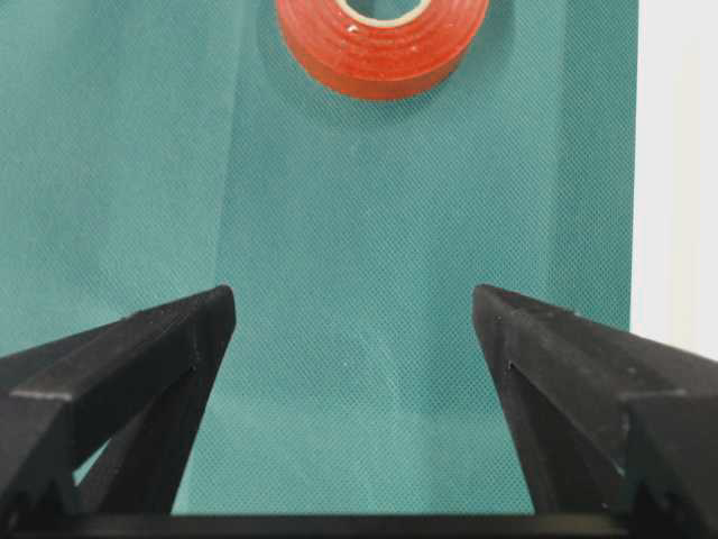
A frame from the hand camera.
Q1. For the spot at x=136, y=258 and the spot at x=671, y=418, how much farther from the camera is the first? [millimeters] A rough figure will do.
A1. 168 millimetres

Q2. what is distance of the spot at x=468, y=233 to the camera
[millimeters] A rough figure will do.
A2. 256 millimetres

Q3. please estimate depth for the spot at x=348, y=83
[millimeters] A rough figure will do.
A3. 248 millimetres

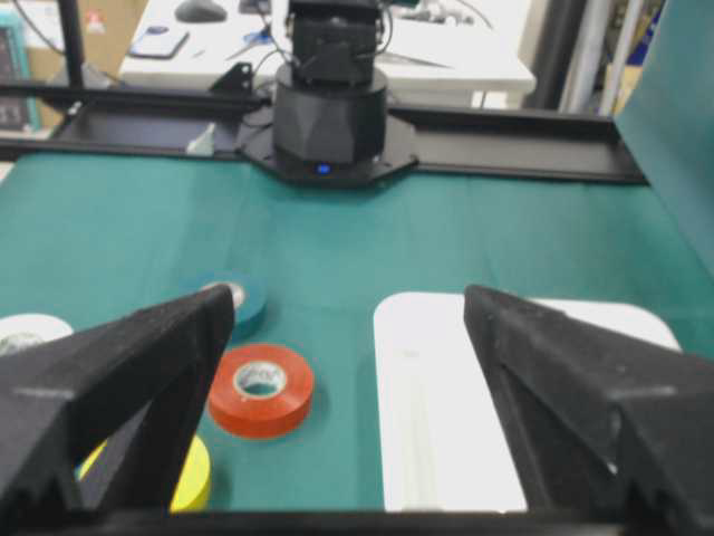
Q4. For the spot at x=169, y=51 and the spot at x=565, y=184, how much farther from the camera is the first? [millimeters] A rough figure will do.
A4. 394 millimetres

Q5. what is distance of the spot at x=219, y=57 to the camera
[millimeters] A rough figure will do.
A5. 1234 millimetres

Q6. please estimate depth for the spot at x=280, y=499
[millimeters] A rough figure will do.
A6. 442 millimetres

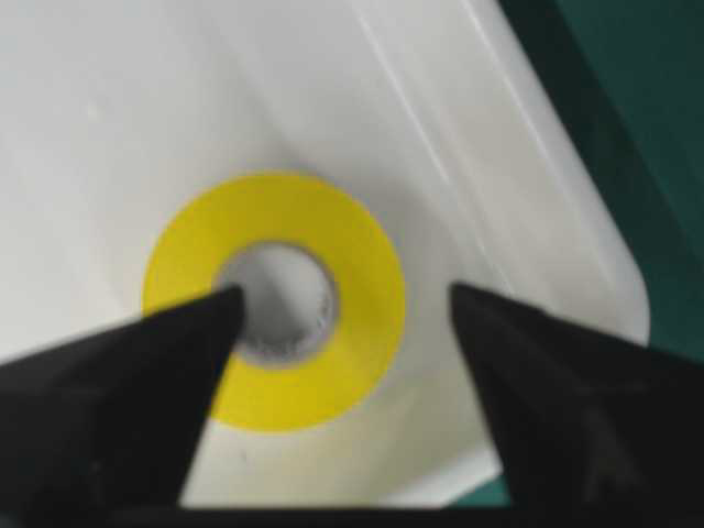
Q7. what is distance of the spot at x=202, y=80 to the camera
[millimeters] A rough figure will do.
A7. 226 millimetres

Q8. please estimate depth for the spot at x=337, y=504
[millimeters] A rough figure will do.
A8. 226 millimetres

